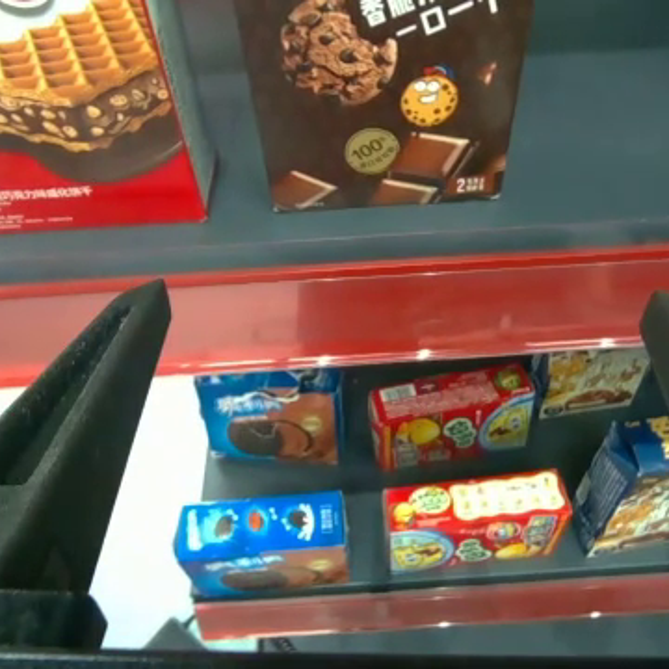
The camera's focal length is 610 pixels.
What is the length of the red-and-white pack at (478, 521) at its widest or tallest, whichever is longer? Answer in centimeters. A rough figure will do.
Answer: around 15 cm
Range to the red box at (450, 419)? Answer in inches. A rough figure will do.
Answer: The red box at (450, 419) sits about 22 in away.
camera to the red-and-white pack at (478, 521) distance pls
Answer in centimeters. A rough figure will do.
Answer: 49 cm.
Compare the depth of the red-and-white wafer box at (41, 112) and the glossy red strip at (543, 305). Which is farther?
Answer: I think the glossy red strip.
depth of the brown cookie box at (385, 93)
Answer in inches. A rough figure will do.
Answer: The depth is 8 in.
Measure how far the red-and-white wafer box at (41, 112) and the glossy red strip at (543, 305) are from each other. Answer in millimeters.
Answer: About 190 mm apart.
